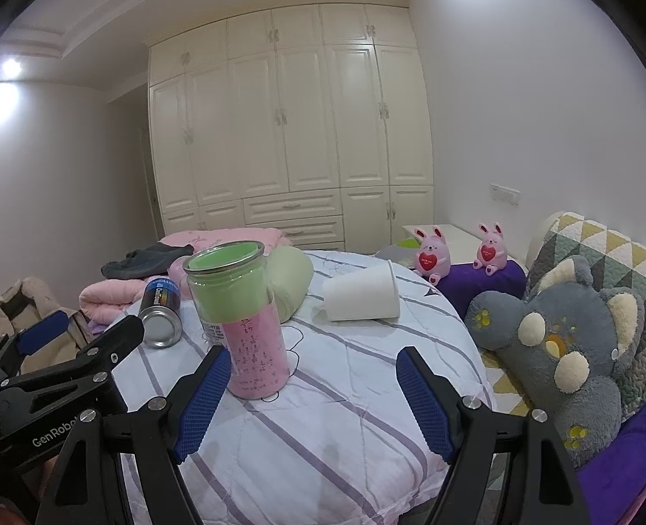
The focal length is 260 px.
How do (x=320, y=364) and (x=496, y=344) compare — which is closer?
(x=320, y=364)

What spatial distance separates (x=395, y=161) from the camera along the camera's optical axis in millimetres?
1954

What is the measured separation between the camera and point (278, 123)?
1.84m

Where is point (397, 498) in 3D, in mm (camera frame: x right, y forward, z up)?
(59, 134, -174)

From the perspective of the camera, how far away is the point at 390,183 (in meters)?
2.01

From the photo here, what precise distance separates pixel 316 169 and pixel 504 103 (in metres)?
1.43

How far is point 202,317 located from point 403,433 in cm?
18.2

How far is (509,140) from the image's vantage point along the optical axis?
964 mm

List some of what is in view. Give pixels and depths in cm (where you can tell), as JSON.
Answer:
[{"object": "clear green-and-pink cup", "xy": [242, 318]}, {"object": "striped quilt", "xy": [339, 395], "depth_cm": 21.0}]

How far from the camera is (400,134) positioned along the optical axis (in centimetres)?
188.1

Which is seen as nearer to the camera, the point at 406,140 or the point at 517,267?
the point at 517,267

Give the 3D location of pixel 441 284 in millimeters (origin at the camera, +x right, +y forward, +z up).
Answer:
(345, 716, -58)

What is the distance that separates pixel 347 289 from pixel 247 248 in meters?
0.14

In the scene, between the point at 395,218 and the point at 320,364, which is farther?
the point at 395,218

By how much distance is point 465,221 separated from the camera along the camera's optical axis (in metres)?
1.58

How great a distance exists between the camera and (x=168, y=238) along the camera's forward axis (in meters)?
1.54

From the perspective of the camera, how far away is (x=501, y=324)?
60.0 centimetres

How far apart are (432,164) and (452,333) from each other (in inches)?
80.46
